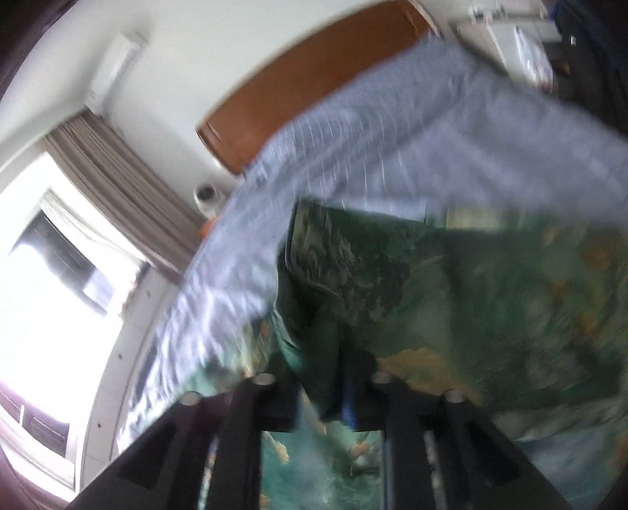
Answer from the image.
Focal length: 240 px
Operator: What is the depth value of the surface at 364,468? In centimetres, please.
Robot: The distance between the lens and the surface at 364,468 is 16.2 cm.
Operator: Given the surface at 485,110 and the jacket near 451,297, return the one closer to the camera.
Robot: Between the surface at 485,110 and the jacket near 451,297, the one closer to the camera is the jacket near 451,297.
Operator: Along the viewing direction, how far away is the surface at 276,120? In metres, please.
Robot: The surface at 276,120 lies at roughly 1.422 m from the camera.
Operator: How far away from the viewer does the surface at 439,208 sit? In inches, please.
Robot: From the lens, the surface at 439,208 is about 12.9 in away.
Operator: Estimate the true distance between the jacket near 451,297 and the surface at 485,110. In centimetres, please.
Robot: The estimated distance from the surface at 485,110 to the jacket near 451,297 is 59.1 cm.
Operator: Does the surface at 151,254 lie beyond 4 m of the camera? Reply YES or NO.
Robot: NO
